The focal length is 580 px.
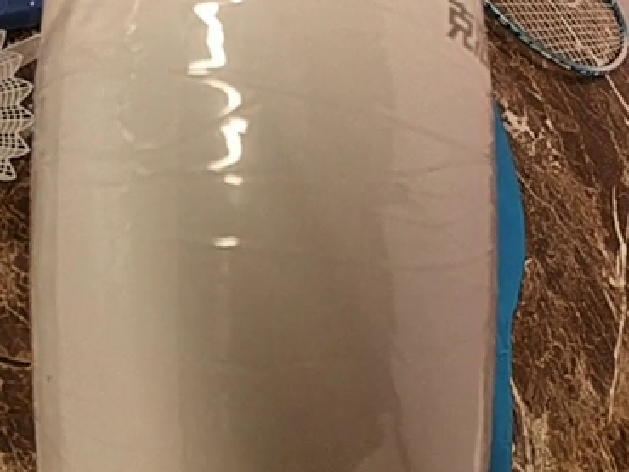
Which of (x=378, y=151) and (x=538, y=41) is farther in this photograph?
(x=538, y=41)

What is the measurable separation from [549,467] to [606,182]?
0.210m

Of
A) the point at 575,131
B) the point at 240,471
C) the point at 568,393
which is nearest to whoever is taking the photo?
the point at 240,471

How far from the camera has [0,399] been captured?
18.1cm

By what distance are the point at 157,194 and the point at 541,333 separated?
289 mm

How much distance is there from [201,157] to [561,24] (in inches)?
18.75

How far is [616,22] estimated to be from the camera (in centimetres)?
49.5

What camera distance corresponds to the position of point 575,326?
31.2 cm

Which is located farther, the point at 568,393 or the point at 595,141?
the point at 595,141

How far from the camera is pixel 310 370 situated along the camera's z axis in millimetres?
52

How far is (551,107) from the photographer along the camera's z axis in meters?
0.384

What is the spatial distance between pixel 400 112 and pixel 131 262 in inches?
1.13

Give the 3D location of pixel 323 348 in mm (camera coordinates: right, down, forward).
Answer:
(1, 10, 52)

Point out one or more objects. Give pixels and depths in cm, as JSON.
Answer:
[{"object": "tube", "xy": [264, 248], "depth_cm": 5.1}]

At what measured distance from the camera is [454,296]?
0.058 meters

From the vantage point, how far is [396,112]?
0.178 ft

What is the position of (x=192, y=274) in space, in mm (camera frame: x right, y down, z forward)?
(-11, 3, 51)

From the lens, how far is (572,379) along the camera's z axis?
29.7 centimetres
